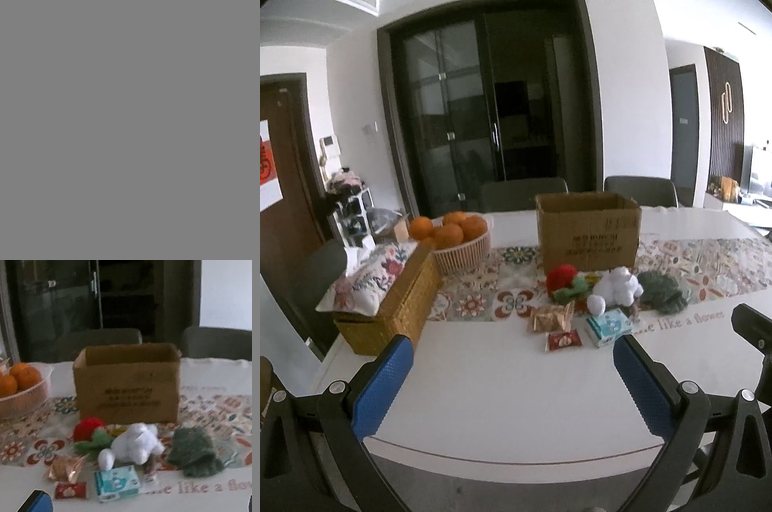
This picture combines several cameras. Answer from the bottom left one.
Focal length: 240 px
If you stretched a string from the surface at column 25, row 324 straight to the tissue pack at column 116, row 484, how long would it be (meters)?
1.883m
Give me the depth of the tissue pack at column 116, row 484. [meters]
0.374m
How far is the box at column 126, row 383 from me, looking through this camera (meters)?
0.519m
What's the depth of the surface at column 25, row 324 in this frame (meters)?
1.902m
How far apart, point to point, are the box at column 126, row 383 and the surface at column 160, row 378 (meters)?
0.073m
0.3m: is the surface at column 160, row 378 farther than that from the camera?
yes
